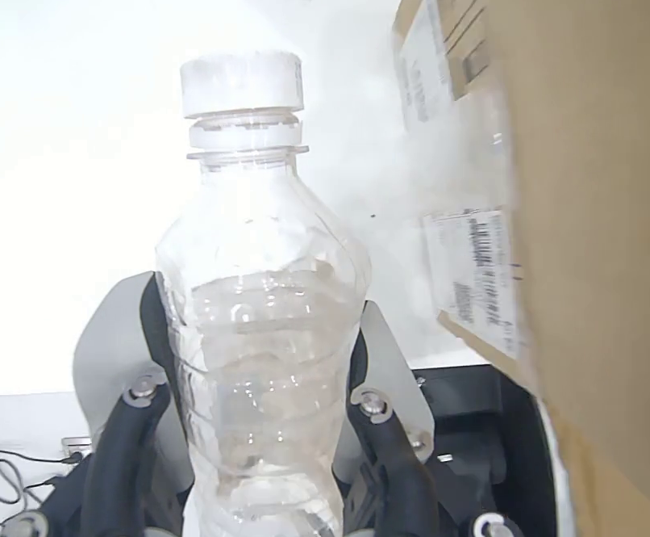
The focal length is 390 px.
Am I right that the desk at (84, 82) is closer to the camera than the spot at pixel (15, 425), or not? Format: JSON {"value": true}
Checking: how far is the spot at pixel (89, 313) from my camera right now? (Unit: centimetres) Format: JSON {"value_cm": 33.5}
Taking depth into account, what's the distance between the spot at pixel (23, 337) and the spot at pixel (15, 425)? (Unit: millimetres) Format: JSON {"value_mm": 911}
